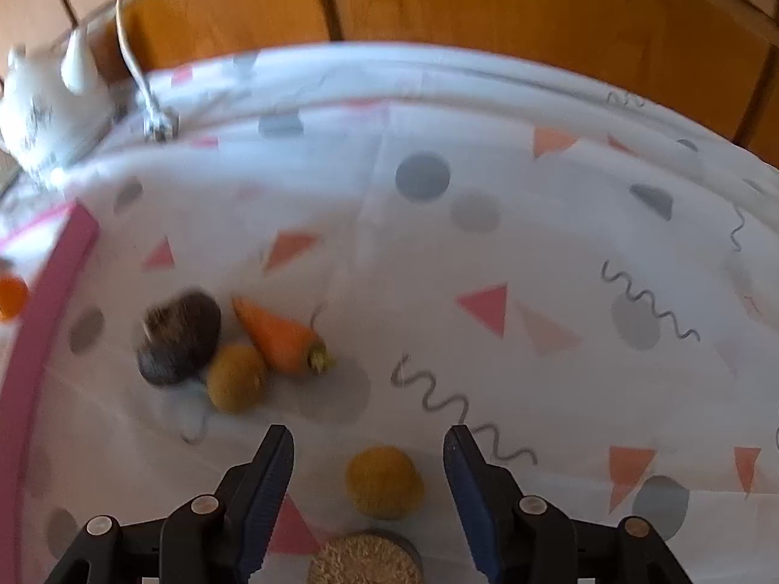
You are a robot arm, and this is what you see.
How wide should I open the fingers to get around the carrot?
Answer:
0.8 in
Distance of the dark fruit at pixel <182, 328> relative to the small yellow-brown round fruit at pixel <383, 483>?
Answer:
Just about 3.6 in.
